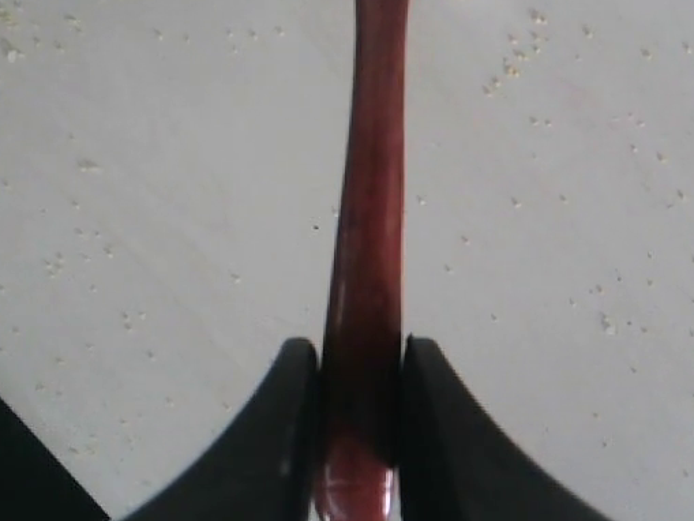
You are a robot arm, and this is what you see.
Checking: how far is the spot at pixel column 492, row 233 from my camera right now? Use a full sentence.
The spot at pixel column 492, row 233 appears at a camera distance of 23.6 centimeters.
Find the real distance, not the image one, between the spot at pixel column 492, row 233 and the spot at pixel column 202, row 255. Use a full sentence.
The distance from the spot at pixel column 492, row 233 to the spot at pixel column 202, row 255 is 10.6 centimeters.
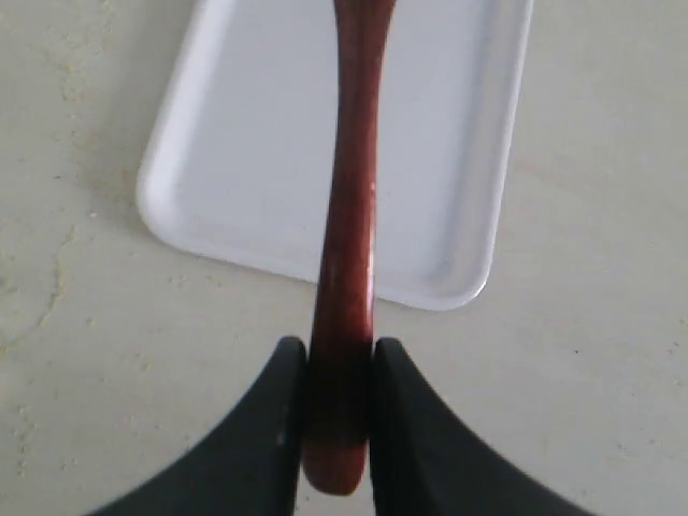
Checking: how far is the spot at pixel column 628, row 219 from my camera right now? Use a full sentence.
The spot at pixel column 628, row 219 appears at a camera distance of 33.7 centimeters.
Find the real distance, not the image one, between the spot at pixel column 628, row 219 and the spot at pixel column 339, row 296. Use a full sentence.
The distance from the spot at pixel column 628, row 219 to the spot at pixel column 339, row 296 is 29.1 centimeters.
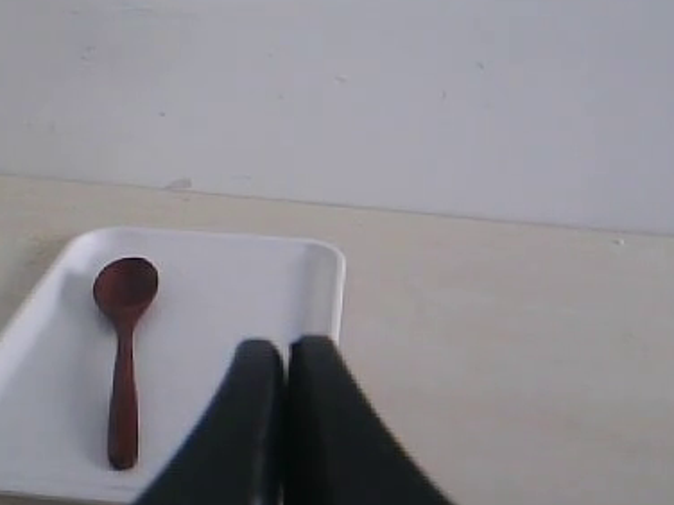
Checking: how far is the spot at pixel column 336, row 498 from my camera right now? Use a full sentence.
The spot at pixel column 336, row 498 appears at a camera distance of 8.1 centimeters.
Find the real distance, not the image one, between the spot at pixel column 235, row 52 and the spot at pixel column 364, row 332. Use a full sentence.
The distance from the spot at pixel column 235, row 52 to the spot at pixel column 364, row 332 is 24.2 centimeters.
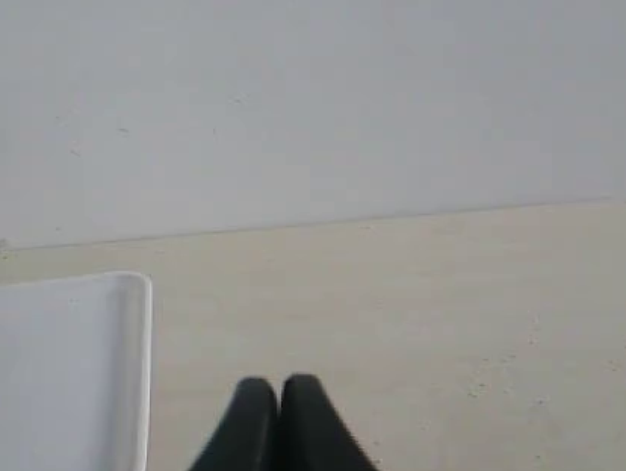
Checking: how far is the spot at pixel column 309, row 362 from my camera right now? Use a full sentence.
The spot at pixel column 309, row 362 appears at a camera distance of 49.6 centimeters.
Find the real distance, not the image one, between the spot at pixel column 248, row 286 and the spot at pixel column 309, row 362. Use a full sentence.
The distance from the spot at pixel column 248, row 286 to the spot at pixel column 309, row 362 is 11.9 centimeters.
